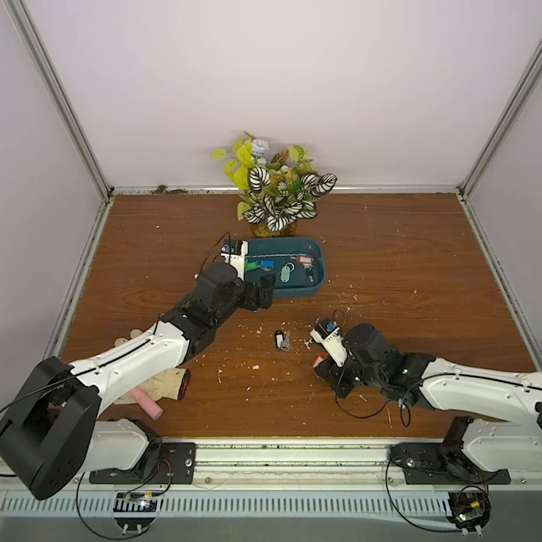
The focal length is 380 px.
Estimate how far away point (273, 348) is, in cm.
90.7
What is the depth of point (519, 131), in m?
1.021
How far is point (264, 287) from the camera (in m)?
0.769
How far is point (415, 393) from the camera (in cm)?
61.1
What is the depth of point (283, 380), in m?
0.858
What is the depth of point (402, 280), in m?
1.024
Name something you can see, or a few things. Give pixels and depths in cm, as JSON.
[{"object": "black tag key", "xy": [282, 340], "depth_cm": 91.3}]
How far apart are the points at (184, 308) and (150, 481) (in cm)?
35.2
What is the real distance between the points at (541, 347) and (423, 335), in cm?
31.0
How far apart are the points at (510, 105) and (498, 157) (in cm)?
17.1
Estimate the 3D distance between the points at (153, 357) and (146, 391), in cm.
35.6
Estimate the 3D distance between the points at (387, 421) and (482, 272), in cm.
53.2
